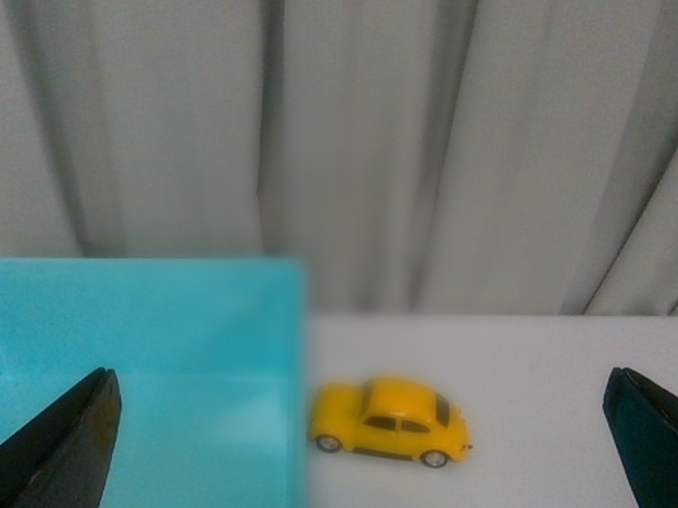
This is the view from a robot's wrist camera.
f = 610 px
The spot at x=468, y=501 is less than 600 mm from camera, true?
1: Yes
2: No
1
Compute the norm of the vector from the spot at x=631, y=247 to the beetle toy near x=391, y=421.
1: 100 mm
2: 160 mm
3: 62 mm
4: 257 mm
4
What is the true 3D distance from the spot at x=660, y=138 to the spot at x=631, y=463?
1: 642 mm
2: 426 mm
2
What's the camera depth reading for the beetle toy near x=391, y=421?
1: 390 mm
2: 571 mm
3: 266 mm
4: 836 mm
1
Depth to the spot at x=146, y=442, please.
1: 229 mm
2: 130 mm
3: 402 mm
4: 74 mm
3
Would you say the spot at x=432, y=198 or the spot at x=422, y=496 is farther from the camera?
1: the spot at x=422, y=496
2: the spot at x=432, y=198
2
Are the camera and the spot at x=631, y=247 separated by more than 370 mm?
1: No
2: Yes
2
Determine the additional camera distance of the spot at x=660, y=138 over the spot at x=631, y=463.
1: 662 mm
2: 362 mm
2
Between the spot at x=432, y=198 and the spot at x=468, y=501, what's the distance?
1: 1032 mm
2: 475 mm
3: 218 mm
3
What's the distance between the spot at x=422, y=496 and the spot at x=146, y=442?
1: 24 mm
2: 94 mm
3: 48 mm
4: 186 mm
4
